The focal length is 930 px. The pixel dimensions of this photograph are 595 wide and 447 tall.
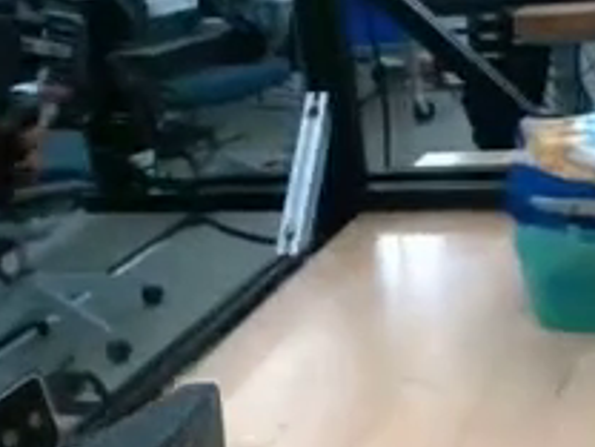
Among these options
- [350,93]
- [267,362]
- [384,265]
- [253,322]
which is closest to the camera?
[267,362]

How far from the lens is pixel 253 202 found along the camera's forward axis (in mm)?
881

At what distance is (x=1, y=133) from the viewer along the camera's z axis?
0.795 meters

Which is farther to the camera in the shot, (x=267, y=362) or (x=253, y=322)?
(x=253, y=322)

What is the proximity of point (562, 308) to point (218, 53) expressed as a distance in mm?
520

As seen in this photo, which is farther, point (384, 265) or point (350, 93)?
point (350, 93)

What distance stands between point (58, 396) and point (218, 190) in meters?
0.412

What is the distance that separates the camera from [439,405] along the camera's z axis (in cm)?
49.3

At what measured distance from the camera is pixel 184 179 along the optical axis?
3.076ft

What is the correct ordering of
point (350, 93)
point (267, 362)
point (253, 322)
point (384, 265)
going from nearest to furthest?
point (267, 362)
point (253, 322)
point (384, 265)
point (350, 93)

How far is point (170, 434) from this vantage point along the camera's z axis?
0.308 ft

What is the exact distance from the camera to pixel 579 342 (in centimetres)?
53.2

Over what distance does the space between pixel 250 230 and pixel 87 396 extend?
33.3cm

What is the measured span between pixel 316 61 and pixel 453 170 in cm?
15.7

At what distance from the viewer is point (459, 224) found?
764 millimetres

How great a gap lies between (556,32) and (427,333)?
60.80 inches

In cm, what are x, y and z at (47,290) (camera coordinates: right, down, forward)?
(-66.1, 18.5, 260.1)

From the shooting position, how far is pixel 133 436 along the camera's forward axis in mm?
93

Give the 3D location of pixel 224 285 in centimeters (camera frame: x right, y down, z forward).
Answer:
(-5.9, 5.4, 81.1)

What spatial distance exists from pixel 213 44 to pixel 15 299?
1813 mm

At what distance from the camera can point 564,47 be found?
2041 millimetres

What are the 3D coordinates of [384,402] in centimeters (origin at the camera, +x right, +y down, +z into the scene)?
(4.9, 9.9, 50.7)
